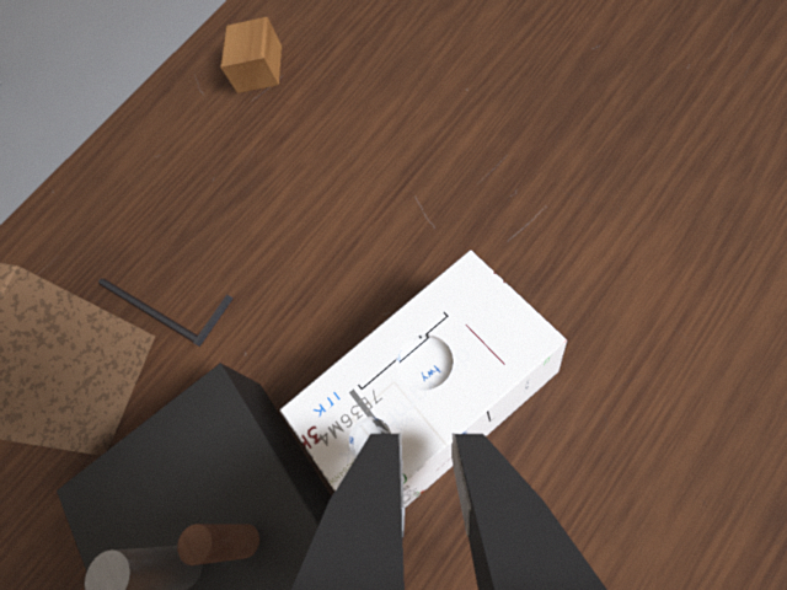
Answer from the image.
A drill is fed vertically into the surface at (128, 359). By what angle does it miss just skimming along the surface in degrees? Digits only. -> 0
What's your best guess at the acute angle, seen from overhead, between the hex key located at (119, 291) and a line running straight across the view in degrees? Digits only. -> 31
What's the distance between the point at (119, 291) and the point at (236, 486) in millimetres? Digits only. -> 131
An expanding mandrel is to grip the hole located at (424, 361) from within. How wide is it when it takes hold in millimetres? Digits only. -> 19
